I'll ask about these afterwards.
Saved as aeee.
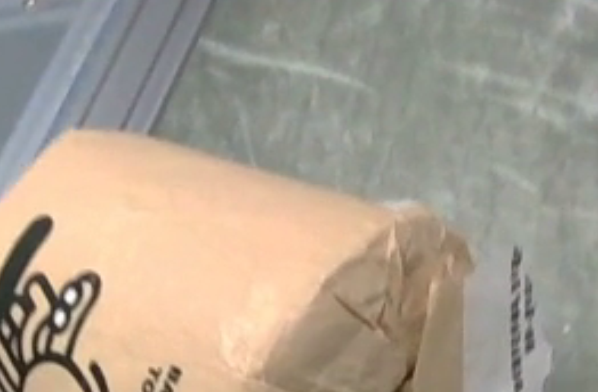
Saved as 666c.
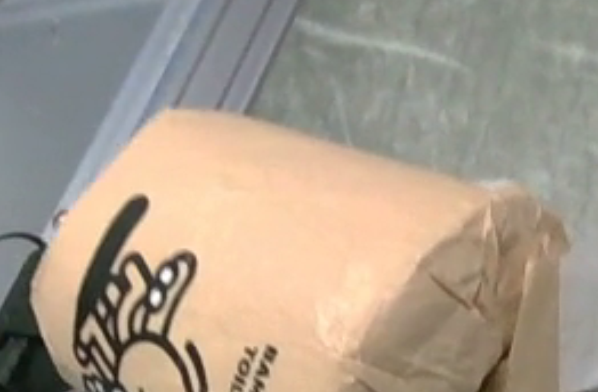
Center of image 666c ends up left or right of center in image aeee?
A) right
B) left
B
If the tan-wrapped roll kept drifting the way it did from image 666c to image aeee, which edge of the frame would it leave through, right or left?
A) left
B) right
A
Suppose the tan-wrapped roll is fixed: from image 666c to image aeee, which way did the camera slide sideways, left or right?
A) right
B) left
A
